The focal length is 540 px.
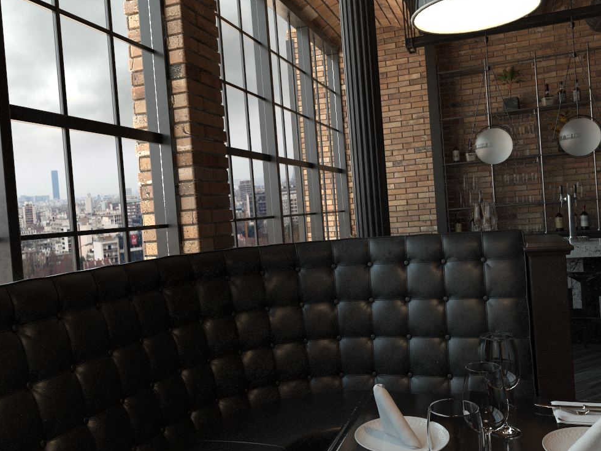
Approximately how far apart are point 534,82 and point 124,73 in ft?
18.0

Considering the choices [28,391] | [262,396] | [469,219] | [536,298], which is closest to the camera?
[28,391]

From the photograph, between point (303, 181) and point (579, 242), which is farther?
point (303, 181)

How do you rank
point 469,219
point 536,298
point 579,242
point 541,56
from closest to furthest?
point 536,298 < point 579,242 < point 541,56 < point 469,219

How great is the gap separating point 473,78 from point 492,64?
44 centimetres

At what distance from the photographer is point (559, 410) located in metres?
1.48

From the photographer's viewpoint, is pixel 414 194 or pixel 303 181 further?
pixel 414 194

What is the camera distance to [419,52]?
6870 millimetres

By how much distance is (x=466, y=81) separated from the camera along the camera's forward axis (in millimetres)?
7079

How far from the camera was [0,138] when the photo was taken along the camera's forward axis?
2.18 m

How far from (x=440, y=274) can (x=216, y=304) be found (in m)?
1.04

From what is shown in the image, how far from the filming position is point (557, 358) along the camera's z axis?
230cm

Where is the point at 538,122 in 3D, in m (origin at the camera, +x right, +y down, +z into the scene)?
(2.99, -1.29, 6.82)

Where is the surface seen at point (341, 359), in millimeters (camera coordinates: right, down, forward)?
(198, 643, 2610)

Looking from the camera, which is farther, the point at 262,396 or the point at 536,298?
the point at 262,396

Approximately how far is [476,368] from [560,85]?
6322mm

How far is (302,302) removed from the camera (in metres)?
2.66

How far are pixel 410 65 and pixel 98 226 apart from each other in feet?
17.1

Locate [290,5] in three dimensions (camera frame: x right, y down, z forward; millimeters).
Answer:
(-103, -2242, 5540)

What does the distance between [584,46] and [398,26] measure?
2.26 metres

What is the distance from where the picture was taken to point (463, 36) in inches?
207

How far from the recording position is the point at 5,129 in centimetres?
219

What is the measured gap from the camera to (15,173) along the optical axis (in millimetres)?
2328
